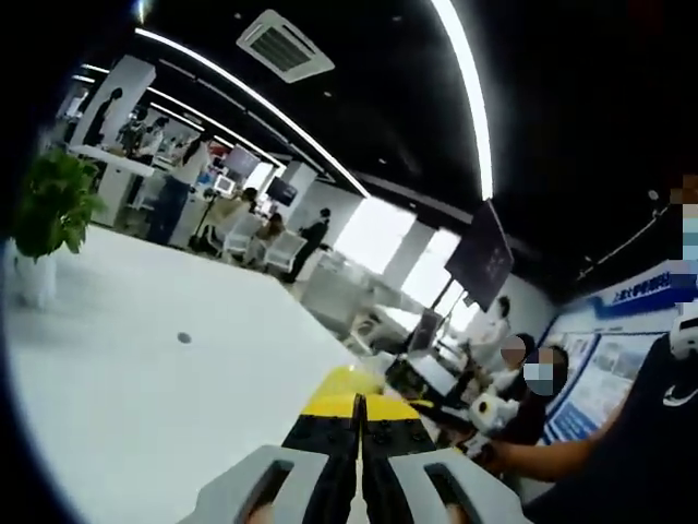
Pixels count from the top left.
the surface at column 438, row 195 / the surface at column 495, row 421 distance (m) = 4.1
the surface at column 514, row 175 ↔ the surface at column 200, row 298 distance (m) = 2.9
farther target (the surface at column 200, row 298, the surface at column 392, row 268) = surface at column 392, row 268
